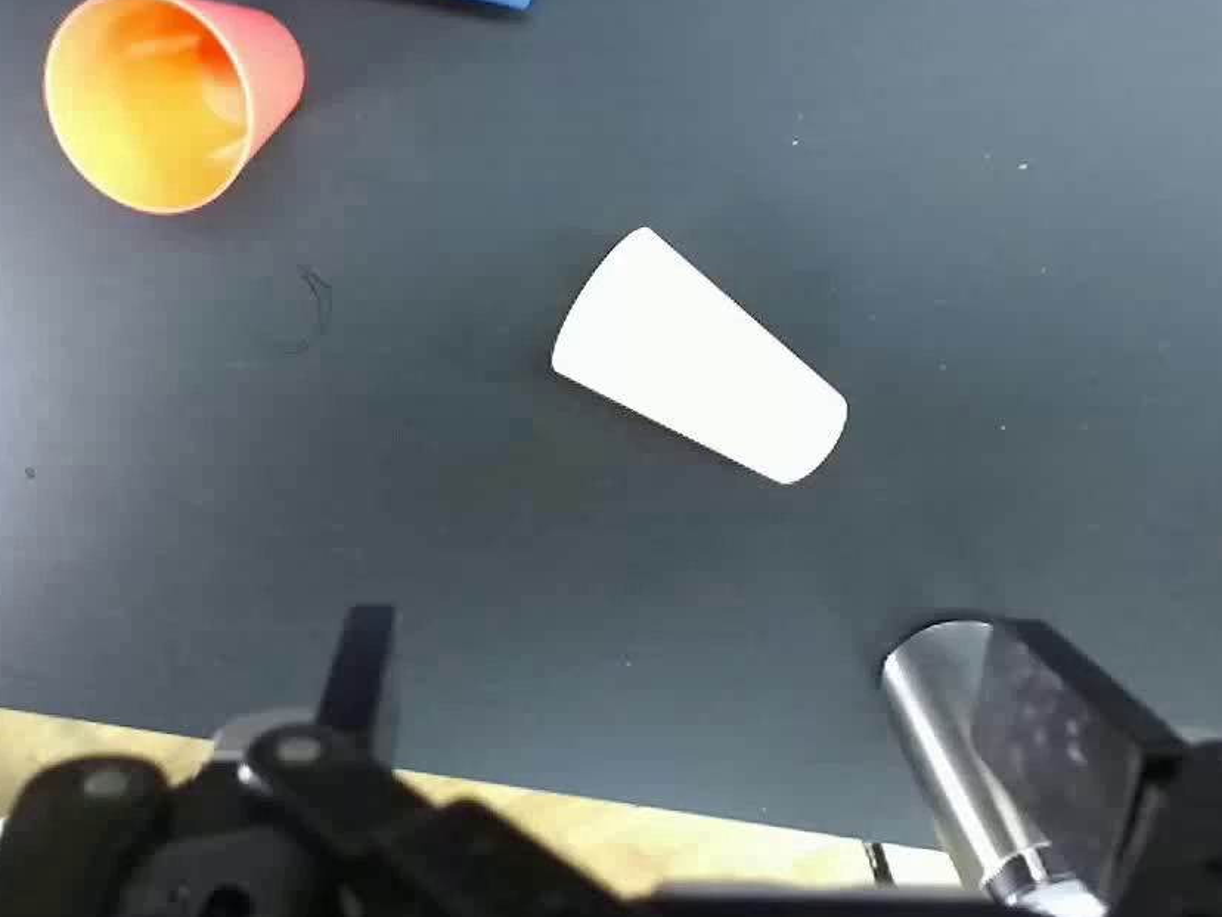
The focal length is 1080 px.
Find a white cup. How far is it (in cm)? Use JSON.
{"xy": [700, 359], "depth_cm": 61.8}
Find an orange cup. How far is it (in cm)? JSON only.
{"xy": [264, 59], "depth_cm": 51.1}
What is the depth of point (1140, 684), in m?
0.723
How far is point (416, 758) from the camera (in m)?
0.813
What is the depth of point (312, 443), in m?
0.697
